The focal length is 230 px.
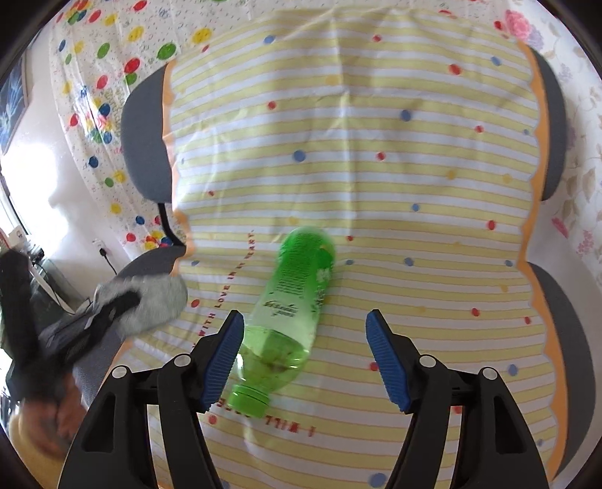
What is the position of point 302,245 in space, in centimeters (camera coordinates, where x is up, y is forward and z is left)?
(1.3, 25.1, 0.1)

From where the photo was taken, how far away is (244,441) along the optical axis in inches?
5.91

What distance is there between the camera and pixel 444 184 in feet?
0.81

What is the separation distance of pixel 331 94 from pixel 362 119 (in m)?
0.04

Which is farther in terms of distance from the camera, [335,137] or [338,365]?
[335,137]

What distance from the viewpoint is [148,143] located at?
0.31 m

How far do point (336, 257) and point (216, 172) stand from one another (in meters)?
0.21

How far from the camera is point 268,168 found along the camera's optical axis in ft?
0.91

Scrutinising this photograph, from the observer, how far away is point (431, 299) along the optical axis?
240 mm

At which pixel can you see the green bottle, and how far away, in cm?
(298, 301), 19.9 cm

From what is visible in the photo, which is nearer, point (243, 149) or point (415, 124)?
point (415, 124)

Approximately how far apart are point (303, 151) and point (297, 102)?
0.06 metres

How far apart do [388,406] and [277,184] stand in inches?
11.03

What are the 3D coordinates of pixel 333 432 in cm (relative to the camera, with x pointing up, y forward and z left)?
(-14.7, 15.1, -2.5)

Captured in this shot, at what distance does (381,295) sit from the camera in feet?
0.84

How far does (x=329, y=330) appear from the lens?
22.9 cm

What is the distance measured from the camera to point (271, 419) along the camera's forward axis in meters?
0.17
